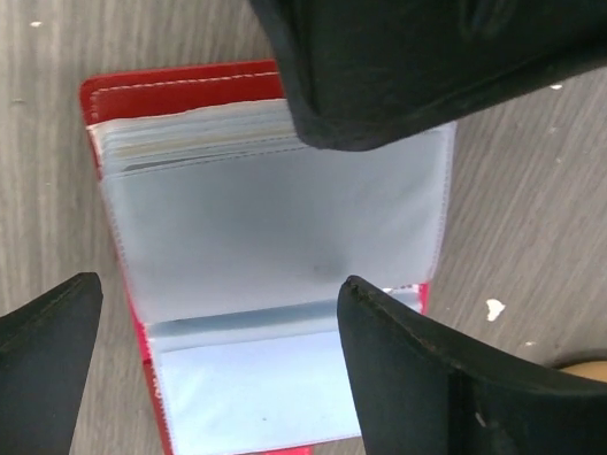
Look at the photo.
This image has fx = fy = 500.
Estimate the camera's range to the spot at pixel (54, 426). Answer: 4.1 inches
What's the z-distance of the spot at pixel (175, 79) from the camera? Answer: 5.0 inches
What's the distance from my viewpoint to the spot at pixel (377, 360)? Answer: 4.6 inches
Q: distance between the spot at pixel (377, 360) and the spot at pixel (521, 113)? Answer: 3.6 inches
